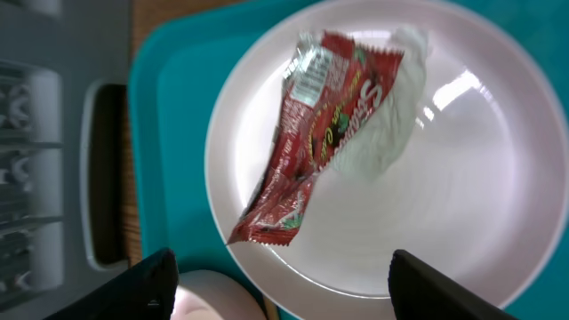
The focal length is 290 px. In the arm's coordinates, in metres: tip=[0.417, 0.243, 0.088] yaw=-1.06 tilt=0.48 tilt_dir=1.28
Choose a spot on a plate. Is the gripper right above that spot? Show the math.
Plate: pixel (463, 205)
Where the gripper would land: (331, 204)
Gap right in the picture ≈ 0.071 m
Gap up in the picture ≈ 0.005 m
Picture right, in the arm's axes = (cos(yaw), sin(yaw)) = (cos(-1.06), sin(-1.06)) = (0.489, -0.872)
Picture up, in the arm's axes = (-sin(yaw), cos(yaw)) = (0.872, 0.489)
Move = gap right × picture right + gap up × picture up = 0.071 × (0.489, -0.872) + 0.005 × (0.872, 0.489) = (0.039, -0.059) m
Target = tip + move = (0.417, 0.243) + (0.039, -0.059) = (0.456, 0.184) m
Distance to move = √(0.039² + (-0.059)²) = 0.071 m
Lined up (within 0.02 m)? 0.071 ≥ 0.02, so no
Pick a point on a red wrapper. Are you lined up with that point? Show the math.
Red wrapper: pixel (342, 74)
Where the gripper would land: (331, 204)
Gap right in the picture ≈ 0.009 m
Gap up in the picture ≈ 0.073 m
Picture right, in the arm's axes = (cos(yaw), sin(yaw)) = (cos(-1.06), sin(-1.06)) = (0.489, -0.872)
Picture up, in the arm's axes = (-sin(yaw), cos(yaw)) = (0.872, 0.489)
Move = gap right × picture right + gap up × picture up = 0.009 × (0.489, -0.872) + 0.073 × (0.872, 0.489) = (0.068, 0.028) m
Target = tip + move = (0.417, 0.243) + (0.068, 0.028) = (0.485, 0.271) m
Distance to move = √(0.068² + 0.028²) = 0.074 m
Lined up (within 0.02 m)? 0.074 ≥ 0.02, so no
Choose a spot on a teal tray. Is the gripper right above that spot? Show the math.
Teal tray: pixel (190, 52)
Where the gripper would land: (331, 204)
Gap right in the picture ≈ -0.108 m
Gap up in the picture ≈ 0.102 m
Picture right, in the arm's axes = (cos(yaw), sin(yaw)) = (cos(-1.06), sin(-1.06)) = (0.489, -0.872)
Picture up, in the arm's axes = (-sin(yaw), cos(yaw)) = (0.872, 0.489)
Move = gap right × picture right + gap up × picture up = -0.108 × (0.489, -0.872) + 0.102 × (0.872, 0.489) = (0.036, 0.144) m
Target = tip + move = (0.417, 0.243) + (0.036, 0.144) = (0.453, 0.387) m
Distance to move = √(0.036² + 0.144²) = 0.148 m
Lined up (within 0.02 m)? 0.148 ≥ 0.02, so no
